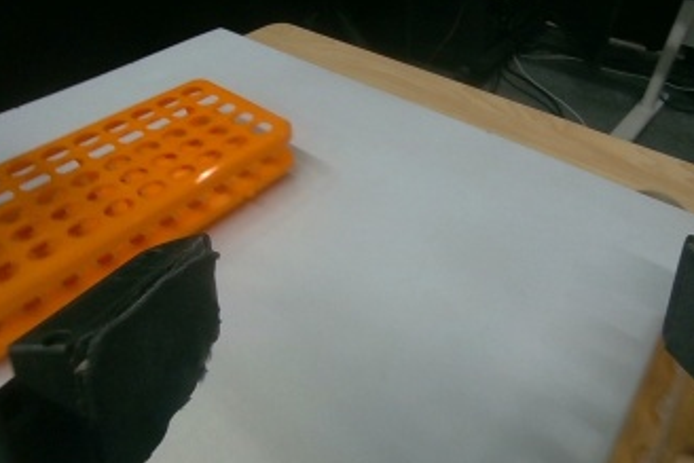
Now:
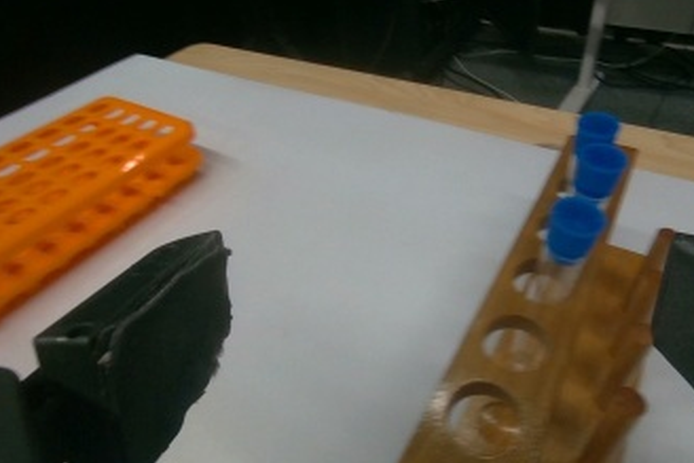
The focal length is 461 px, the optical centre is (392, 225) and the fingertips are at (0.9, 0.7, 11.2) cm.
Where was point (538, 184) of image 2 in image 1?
[663, 246]
